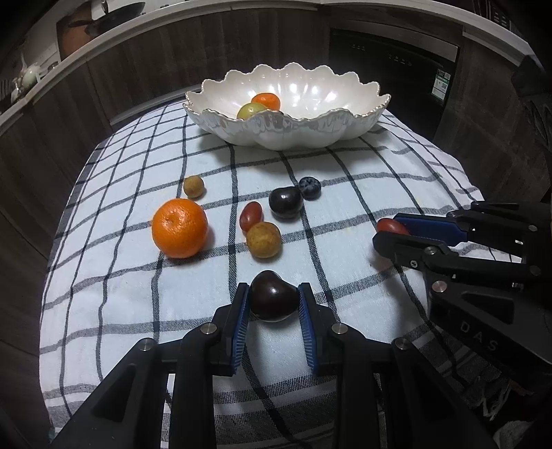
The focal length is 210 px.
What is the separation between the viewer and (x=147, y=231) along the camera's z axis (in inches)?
7.07

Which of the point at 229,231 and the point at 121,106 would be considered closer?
the point at 229,231

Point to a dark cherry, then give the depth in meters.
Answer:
[273, 299], 0.104 meters

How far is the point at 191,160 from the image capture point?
9.60 inches

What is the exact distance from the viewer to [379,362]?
0.060 m

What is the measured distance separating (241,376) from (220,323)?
58 millimetres

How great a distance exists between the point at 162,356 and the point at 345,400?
2.53 inches

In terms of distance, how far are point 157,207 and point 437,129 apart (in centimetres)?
65.5

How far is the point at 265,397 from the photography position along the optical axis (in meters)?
0.101

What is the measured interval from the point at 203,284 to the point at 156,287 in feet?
0.136

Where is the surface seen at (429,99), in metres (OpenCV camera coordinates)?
(0.424, -0.370, 0.368)

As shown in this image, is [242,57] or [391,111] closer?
[391,111]

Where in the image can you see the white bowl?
(331,124)

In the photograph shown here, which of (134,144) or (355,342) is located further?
(134,144)

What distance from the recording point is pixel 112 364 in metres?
0.105

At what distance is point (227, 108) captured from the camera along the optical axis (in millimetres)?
300

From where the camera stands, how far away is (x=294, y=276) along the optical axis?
0.148 m

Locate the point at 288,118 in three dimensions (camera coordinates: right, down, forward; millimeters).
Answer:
(13, -101, 164)

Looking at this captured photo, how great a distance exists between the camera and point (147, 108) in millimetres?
652
